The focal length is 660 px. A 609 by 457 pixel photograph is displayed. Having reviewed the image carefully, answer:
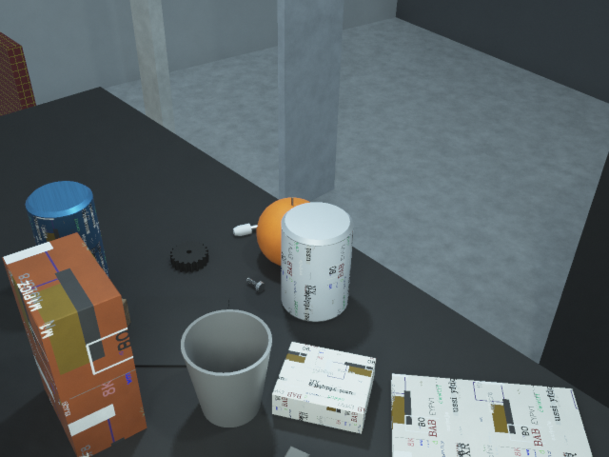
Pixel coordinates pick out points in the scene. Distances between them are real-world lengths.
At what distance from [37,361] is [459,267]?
1.872 metres

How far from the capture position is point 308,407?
58.6 cm

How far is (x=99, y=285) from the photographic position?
504 mm

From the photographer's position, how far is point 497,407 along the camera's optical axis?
603 millimetres

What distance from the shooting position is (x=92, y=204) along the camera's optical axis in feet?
2.228

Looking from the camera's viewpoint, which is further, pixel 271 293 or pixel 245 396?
pixel 271 293

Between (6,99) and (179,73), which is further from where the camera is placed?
(179,73)

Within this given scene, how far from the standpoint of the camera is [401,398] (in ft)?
2.002

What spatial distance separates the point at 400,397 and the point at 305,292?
0.142 meters

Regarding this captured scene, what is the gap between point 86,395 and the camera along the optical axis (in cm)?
52.7

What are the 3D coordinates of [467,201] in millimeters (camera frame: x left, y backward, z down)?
(-651, -2622, -108)

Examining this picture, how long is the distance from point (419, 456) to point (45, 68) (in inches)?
122.99

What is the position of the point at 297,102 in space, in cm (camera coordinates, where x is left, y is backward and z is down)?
(2.5, -229.3, -44.0)

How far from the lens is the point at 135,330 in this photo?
685mm

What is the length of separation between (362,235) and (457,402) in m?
1.823

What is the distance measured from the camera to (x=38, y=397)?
2.022ft

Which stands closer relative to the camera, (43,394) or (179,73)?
(43,394)

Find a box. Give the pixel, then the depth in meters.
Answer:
(78, 342), 0.495 meters
